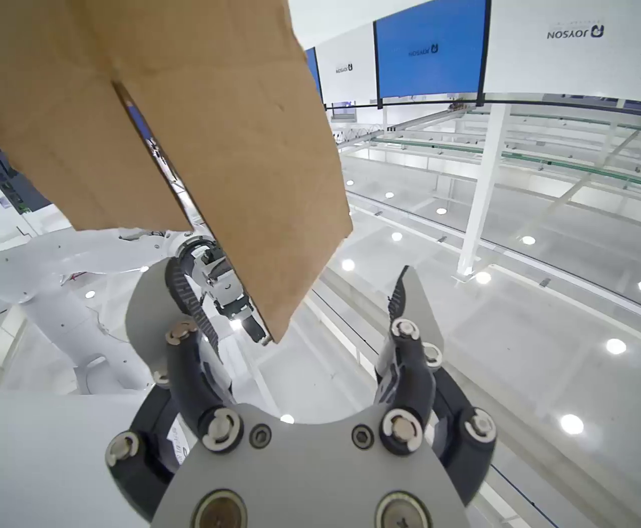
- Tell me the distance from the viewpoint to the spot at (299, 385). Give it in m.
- 5.48m
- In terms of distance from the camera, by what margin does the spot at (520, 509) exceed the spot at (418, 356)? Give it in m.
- 2.68m
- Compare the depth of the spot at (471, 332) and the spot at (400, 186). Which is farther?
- the spot at (400, 186)
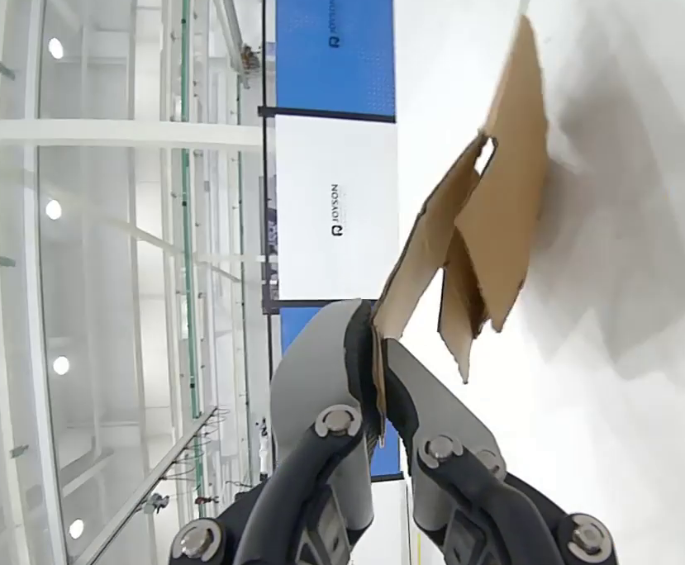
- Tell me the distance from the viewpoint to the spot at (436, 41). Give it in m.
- 0.48m
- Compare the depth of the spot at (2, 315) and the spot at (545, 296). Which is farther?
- the spot at (2, 315)
